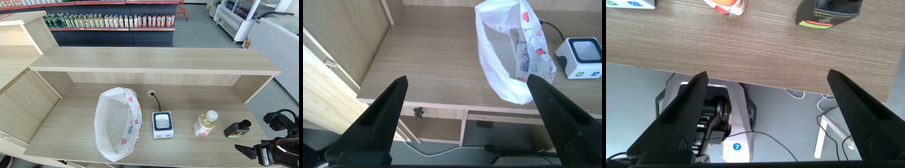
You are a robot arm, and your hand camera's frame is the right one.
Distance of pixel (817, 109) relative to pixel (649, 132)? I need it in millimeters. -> ~1197 mm
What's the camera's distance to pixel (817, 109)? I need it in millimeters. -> ~1136 mm
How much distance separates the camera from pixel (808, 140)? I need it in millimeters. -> ~1180 mm
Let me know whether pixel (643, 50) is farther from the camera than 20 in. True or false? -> false
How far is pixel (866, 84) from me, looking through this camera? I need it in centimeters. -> ~31.1 cm
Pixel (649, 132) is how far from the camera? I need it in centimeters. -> ~7.0 cm
